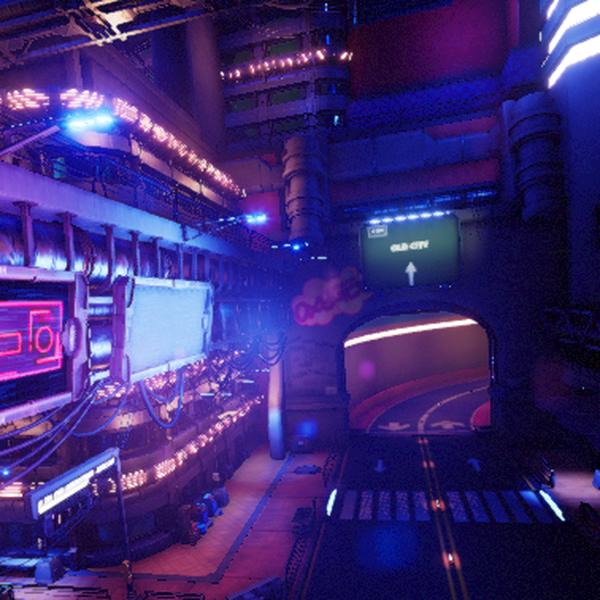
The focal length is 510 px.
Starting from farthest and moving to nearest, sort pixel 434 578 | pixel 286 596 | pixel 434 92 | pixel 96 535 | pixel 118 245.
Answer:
pixel 434 92, pixel 96 535, pixel 434 578, pixel 286 596, pixel 118 245

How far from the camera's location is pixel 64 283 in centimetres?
1129

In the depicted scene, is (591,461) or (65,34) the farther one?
(591,461)

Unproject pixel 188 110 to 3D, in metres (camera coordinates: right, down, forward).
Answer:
(-9.36, -15.19, 43.10)

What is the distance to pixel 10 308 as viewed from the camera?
9617mm

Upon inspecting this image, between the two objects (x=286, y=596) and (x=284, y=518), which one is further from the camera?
(x=284, y=518)

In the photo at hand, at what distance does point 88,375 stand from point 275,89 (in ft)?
155

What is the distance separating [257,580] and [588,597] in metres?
13.6

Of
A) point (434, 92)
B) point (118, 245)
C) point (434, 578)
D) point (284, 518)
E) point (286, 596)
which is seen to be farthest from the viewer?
point (434, 92)

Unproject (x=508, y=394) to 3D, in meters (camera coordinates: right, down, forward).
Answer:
(16.21, 7.66, 40.72)

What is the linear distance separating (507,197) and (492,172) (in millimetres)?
3421

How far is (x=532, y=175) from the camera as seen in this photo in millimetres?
37448

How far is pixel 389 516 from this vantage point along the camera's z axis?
2857 cm

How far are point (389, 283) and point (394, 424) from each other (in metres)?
16.3

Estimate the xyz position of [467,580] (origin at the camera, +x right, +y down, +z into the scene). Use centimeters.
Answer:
(728, 1233, 2153)

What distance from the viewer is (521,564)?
893 inches

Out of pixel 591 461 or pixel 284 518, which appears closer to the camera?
pixel 284 518

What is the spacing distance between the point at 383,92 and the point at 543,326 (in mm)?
27986

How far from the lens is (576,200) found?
39400 millimetres

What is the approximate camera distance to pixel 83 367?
12.0 meters

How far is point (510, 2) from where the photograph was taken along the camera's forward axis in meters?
49.4

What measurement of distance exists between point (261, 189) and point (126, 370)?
3419 cm

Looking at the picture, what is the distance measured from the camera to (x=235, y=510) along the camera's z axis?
99.0 feet
